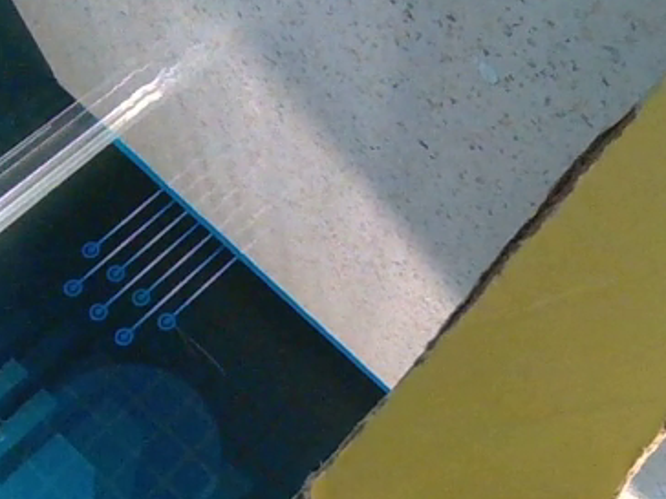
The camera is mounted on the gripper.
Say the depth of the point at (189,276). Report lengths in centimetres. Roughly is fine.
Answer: Approx. 76 cm.
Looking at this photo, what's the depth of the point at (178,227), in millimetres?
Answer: Approx. 777 mm.
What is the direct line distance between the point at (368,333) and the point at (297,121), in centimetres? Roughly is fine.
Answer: Approx. 24 cm.
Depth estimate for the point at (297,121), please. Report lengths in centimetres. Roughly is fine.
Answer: Approx. 37 cm.
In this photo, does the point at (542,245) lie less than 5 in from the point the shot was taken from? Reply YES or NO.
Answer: YES.
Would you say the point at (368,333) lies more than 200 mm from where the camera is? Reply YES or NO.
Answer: YES.
